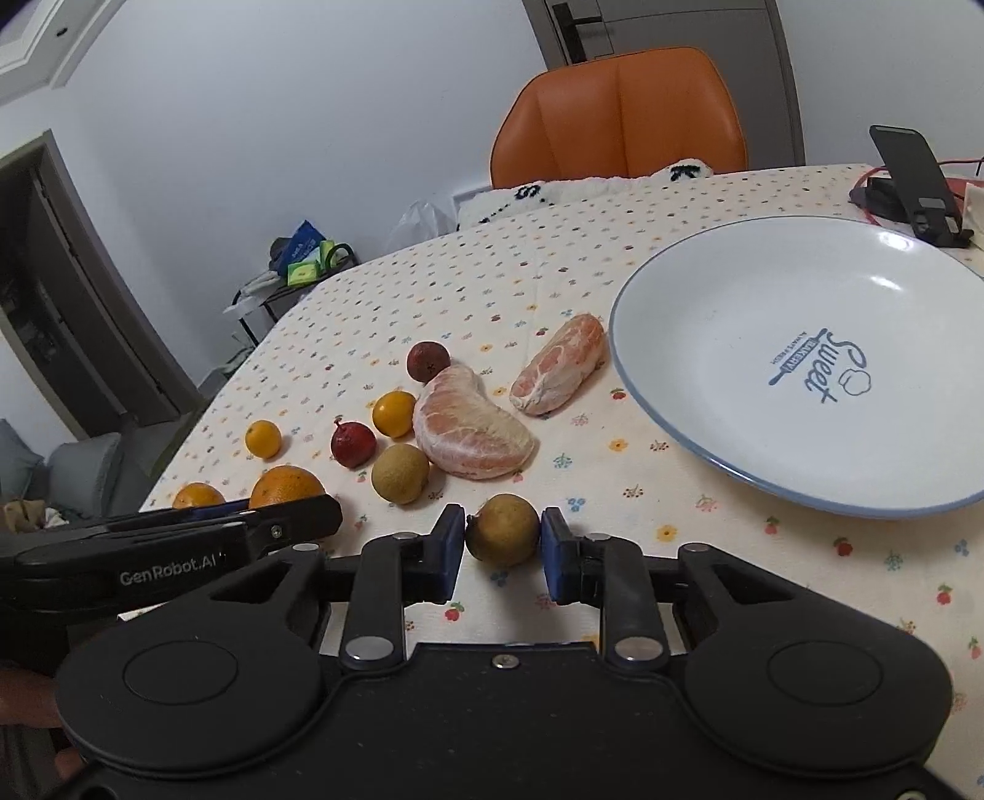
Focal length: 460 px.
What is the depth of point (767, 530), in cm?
14.1
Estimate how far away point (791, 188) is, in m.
0.344
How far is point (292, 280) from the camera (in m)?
1.725
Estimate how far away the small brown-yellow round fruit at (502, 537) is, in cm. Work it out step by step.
Real size ≈ 2.5 cm
Opposite edges: (492, 567), (518, 496)
Size in the image = √((518 - 492)² + (567 - 496)²) = 76 px
Depth = focal length · real size / size in the image = 460 · 2.5 / 76 = 15.1 cm
